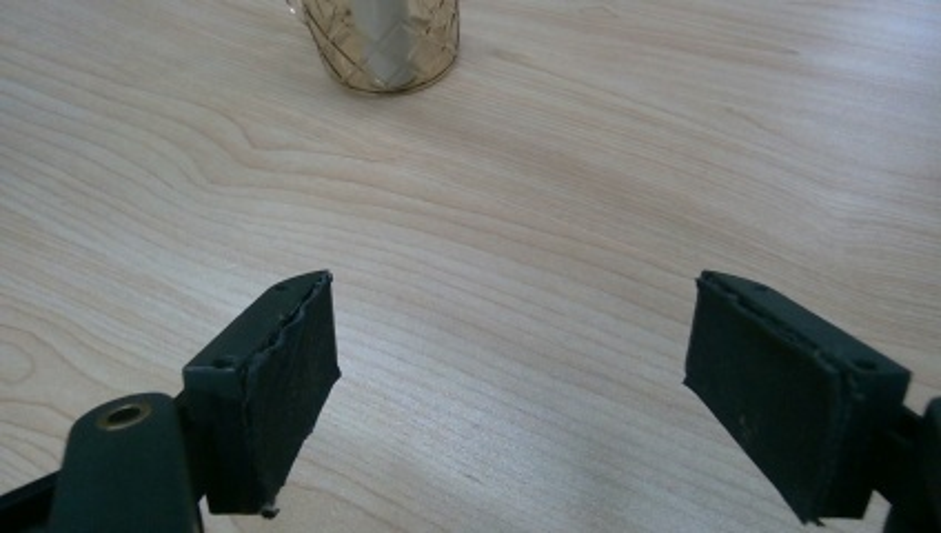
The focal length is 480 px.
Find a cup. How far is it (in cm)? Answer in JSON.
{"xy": [387, 38], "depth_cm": 21.3}
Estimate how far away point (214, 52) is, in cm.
25.9
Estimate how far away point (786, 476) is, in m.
0.073
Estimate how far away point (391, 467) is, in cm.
14.3
